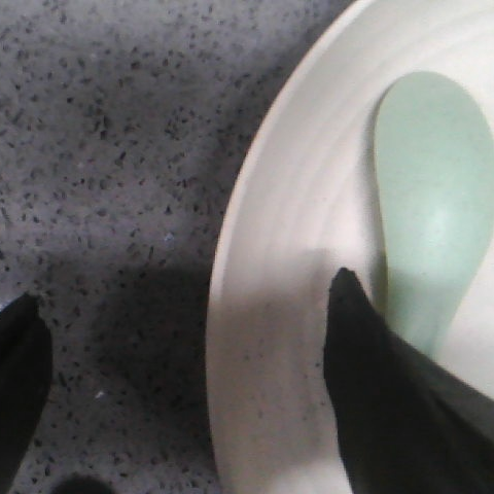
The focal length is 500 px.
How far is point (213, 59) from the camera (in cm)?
14.8
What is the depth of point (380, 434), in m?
0.090
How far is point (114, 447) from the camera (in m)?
0.140
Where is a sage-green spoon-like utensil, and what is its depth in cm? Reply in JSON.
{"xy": [435, 148], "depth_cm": 13.6}
